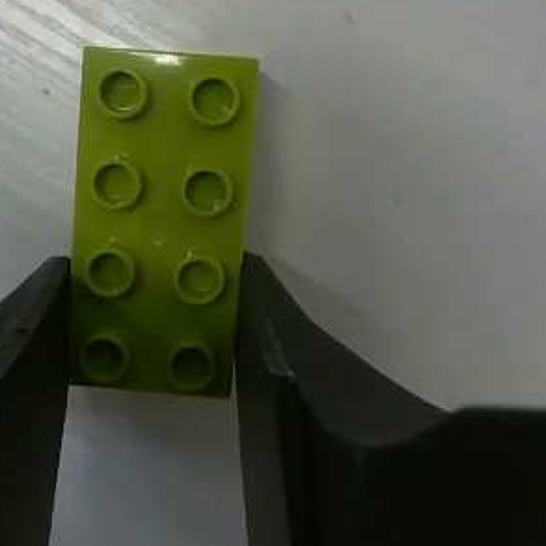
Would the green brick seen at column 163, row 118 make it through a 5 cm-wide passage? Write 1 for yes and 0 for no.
1
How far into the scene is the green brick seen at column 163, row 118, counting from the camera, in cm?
13.2 cm
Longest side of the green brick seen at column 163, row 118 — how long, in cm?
6.1 cm
